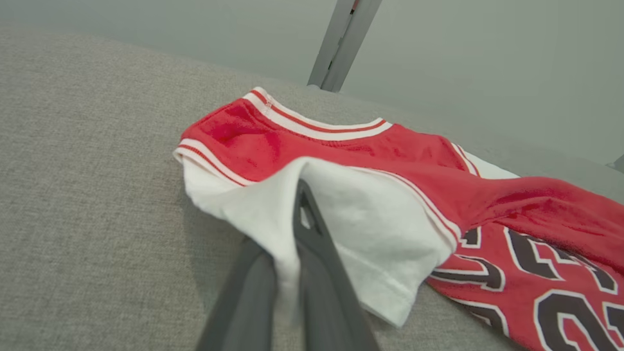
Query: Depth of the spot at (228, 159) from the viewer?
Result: approximately 17.0 centimetres
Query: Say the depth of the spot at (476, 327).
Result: approximately 17.9 centimetres
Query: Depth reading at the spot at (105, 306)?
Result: approximately 11.9 centimetres
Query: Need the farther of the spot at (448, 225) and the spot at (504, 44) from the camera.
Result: the spot at (504, 44)
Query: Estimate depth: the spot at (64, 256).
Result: approximately 12.5 centimetres
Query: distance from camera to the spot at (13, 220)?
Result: approximately 12.7 centimetres
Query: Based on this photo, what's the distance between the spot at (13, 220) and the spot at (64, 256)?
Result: approximately 3.2 centimetres
